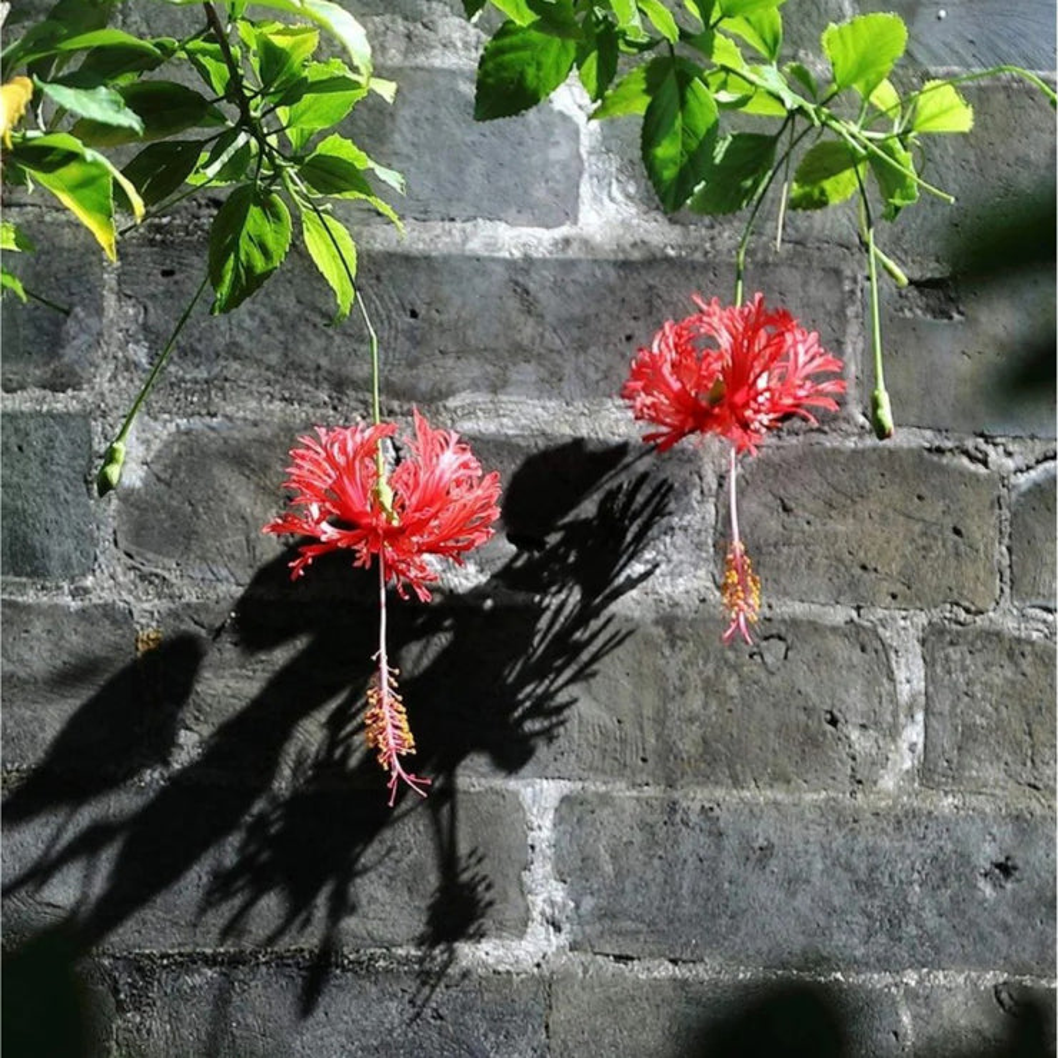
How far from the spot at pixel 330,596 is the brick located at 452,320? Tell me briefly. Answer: ~100 mm
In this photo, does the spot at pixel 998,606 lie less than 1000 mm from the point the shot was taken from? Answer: Yes
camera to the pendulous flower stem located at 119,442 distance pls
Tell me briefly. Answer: Looks like 537 mm.
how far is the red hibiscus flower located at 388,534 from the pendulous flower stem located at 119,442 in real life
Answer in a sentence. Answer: My estimate is 82 mm.
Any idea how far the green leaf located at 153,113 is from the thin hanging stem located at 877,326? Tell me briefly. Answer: About 220 mm.
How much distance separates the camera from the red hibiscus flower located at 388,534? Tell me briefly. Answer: Roughly 544 mm.
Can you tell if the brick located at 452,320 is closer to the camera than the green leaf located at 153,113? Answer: No
